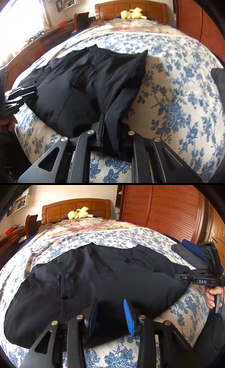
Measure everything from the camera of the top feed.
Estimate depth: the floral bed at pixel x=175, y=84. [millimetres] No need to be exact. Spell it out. One hundred seventy-seven millimetres.
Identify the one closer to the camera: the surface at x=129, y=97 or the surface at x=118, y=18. The surface at x=129, y=97.
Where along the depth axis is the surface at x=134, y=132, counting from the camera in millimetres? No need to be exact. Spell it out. Seventy-nine millimetres.
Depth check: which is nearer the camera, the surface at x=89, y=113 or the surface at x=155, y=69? The surface at x=89, y=113.
